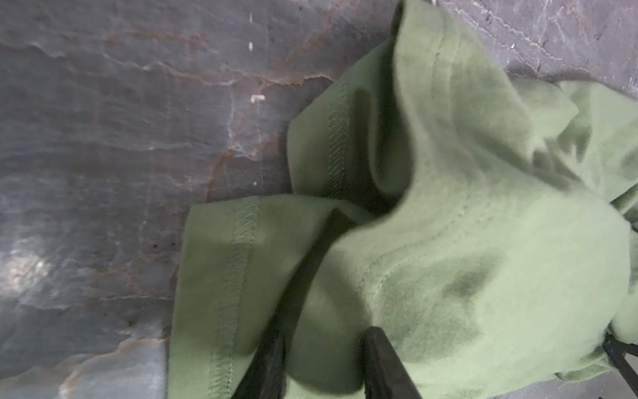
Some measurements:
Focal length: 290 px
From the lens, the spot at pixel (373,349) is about 3 in away.
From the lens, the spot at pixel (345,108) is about 4 in away.
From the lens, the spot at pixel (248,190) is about 4 in away.
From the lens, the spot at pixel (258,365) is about 3 in away.
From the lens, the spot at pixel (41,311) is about 3 in away.
